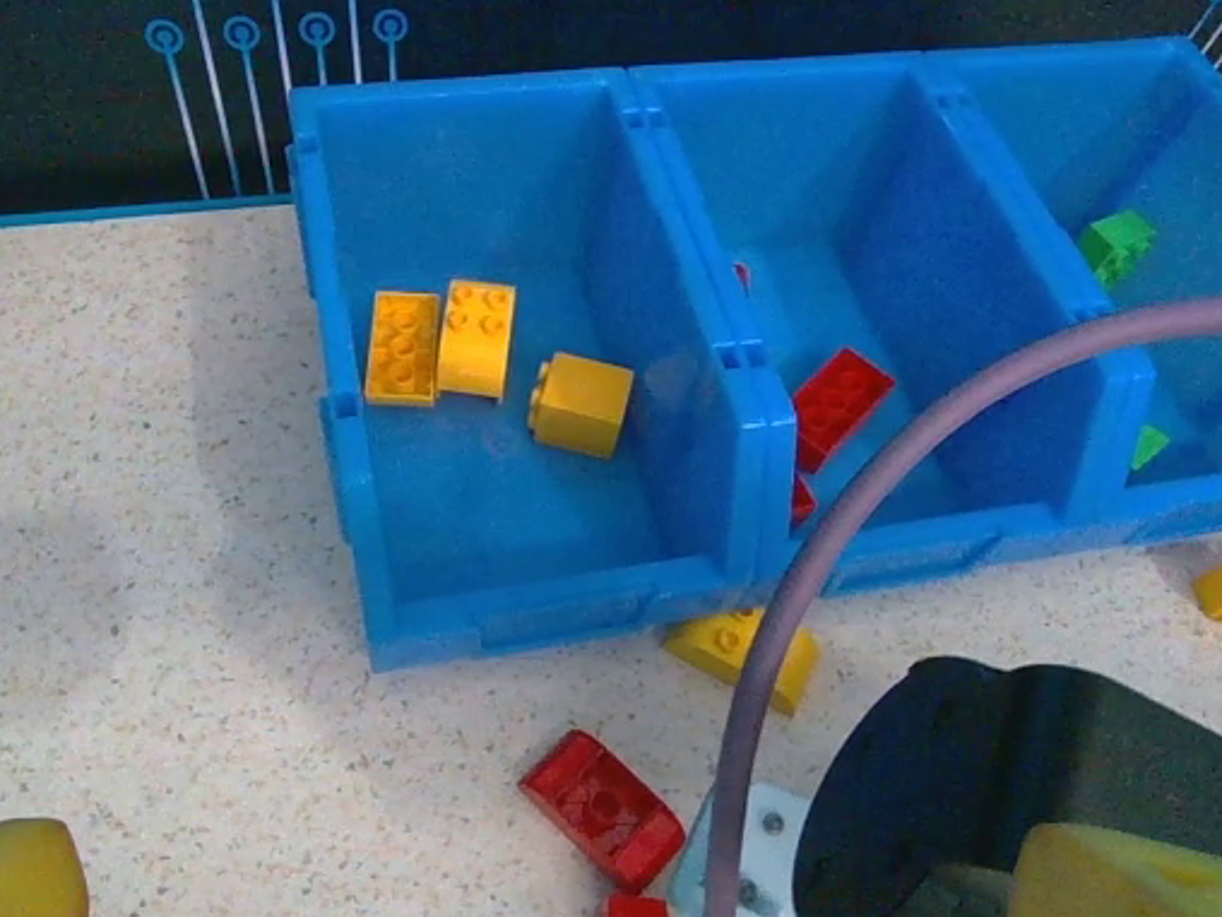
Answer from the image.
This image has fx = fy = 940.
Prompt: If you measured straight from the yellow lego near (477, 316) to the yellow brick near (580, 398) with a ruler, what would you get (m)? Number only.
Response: 0.063

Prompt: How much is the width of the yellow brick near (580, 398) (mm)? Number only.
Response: 44

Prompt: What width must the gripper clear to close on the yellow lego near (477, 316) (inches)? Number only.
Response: 1.2

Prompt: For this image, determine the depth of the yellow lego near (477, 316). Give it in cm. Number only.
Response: 44.1

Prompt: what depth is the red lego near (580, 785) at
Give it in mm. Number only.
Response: 363

